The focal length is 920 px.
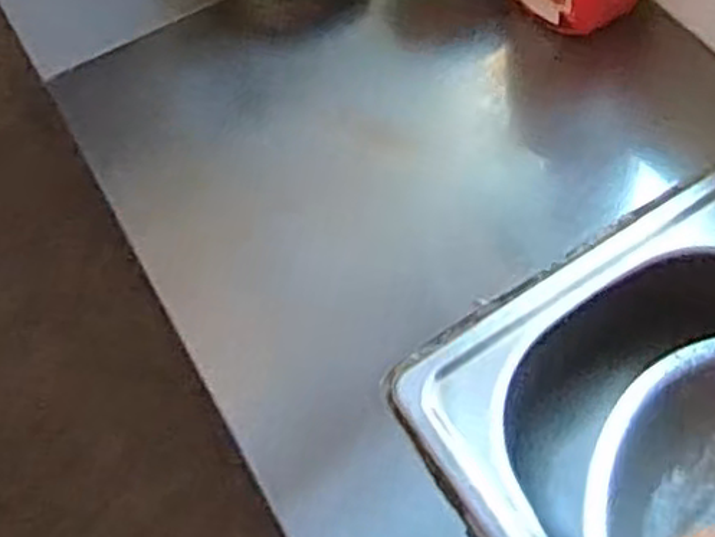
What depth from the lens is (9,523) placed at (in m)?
1.457

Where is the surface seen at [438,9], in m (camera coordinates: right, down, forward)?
(0.093, -0.292, 1.014)

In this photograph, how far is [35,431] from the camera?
4.948ft

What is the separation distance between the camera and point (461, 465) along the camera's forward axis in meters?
0.683

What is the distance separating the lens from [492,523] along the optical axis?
652mm

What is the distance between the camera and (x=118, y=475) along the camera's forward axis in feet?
4.934

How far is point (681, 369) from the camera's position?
64.4 centimetres

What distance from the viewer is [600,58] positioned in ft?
3.014

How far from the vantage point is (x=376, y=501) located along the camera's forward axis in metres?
1.108

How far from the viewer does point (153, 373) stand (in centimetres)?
150.3

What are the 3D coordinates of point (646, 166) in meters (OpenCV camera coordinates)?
(0.305, -0.107, 0.935)
